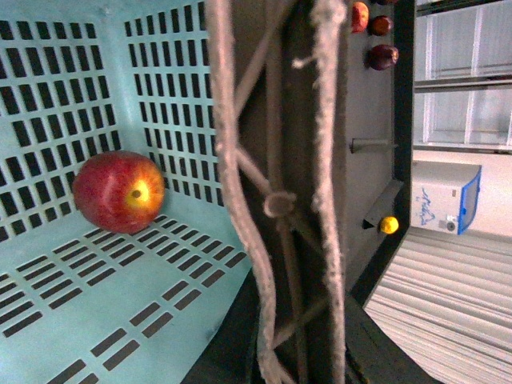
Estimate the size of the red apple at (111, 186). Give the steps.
True size ≈ 7.3 cm
Edge pixels: (80, 171), (158, 210)
Size in pixels = √((158 − 80)² + (210 − 171)²) = 87 px
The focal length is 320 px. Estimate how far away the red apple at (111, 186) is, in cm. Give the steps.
Distance from the camera = focal length × true size / size in pixels = 320 × 7.3 / 87 = 26.9 cm
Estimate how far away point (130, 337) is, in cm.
20.9
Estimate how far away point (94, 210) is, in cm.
26.8
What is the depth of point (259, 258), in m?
0.069
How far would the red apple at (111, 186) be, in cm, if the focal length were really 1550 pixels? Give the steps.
Distance from the camera = focal length × true size / size in pixels = 1550 × 7.3 / 87 = 130.1 cm
